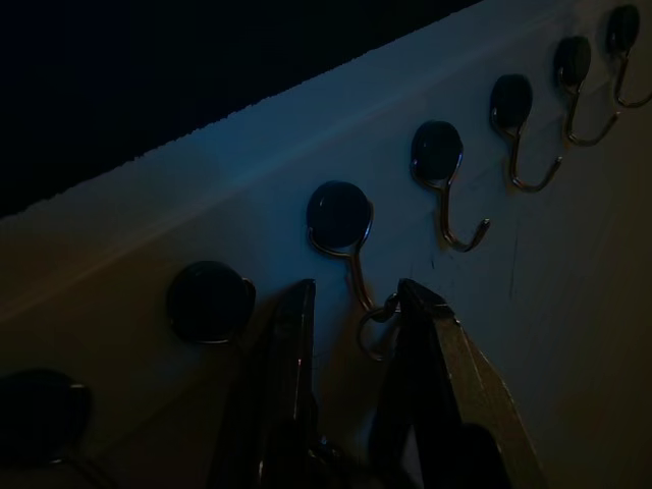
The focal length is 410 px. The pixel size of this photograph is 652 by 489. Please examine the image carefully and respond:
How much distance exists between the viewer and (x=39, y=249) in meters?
0.078

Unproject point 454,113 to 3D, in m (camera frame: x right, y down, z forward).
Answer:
(0.042, -0.043, 0.130)

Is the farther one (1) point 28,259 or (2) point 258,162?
(2) point 258,162

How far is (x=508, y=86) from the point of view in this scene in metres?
0.138

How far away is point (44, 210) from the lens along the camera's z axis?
3.09 inches

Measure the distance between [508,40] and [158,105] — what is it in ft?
0.389

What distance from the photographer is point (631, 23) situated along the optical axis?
0.174 meters

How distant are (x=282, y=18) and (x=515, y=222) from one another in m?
0.116

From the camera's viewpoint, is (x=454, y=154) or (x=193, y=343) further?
(x=454, y=154)

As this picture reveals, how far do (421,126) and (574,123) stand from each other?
88 millimetres

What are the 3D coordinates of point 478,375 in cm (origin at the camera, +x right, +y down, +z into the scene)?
(2.8, 2.4, 7.4)

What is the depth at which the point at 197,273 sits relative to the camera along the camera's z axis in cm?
9.3

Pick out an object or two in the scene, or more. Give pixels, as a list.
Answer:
- key ring (374, 327)

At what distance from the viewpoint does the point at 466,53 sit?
129 mm

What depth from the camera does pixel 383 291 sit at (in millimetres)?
126

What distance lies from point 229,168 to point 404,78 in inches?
2.35

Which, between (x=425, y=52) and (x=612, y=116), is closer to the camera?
(x=425, y=52)

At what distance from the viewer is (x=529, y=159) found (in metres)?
0.157
